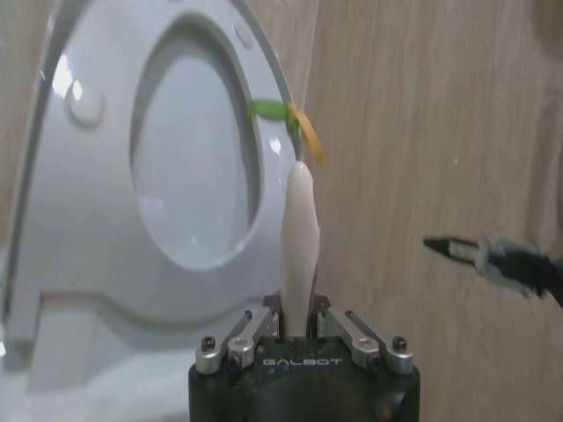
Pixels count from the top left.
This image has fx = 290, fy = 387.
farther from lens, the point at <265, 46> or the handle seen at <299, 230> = point at <265, 46>
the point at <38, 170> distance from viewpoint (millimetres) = 283
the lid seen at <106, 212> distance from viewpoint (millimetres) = 321
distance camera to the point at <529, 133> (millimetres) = 528
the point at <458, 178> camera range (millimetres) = 602
